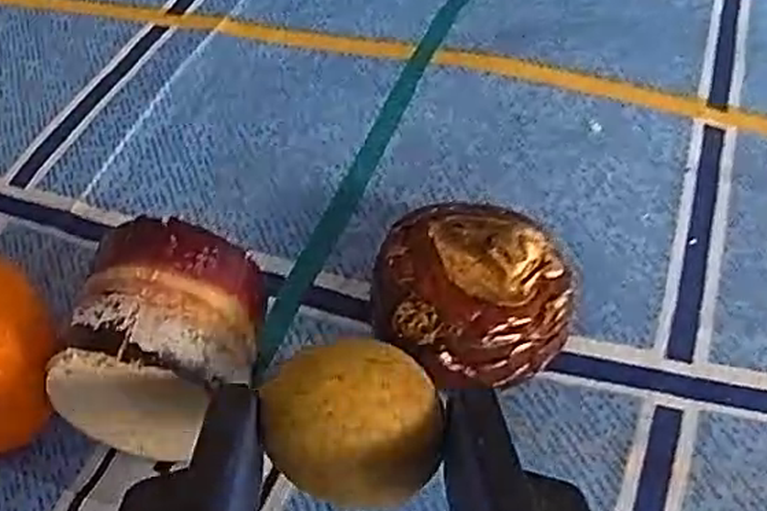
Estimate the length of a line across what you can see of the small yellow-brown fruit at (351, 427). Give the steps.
True span ≈ 2.4 cm
Edge pixels: (351, 338), (351, 508)
Apparent span = 508 - 338 = 170 px
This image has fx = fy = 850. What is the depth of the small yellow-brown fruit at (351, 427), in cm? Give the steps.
Distance from the camera = focal length · true span / apparent span = 850 · 2.4 / 170 = 12.0 cm
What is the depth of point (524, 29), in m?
0.225
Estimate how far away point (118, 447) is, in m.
0.140
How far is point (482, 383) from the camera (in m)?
0.143
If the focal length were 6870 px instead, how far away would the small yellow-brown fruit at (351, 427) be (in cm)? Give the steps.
Distance from the camera = focal length · true span / apparent span = 6870 · 2.4 / 170 = 97.0 cm
